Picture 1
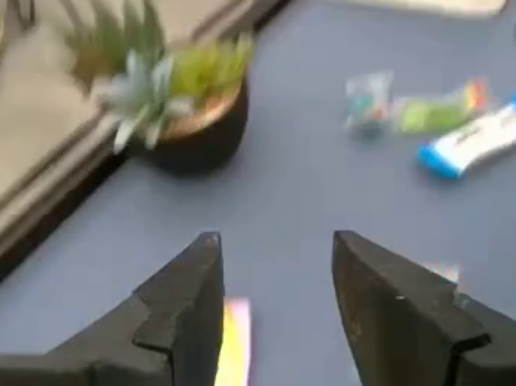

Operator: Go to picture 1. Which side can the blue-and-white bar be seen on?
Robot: right
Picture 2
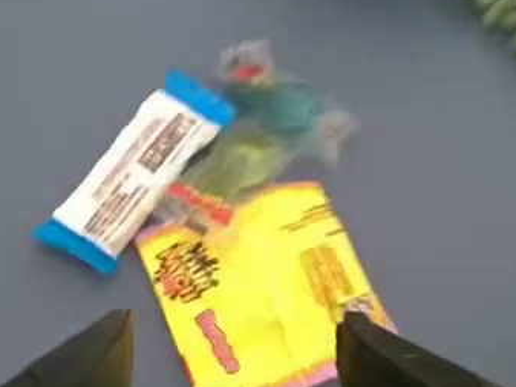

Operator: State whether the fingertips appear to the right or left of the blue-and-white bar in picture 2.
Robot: right
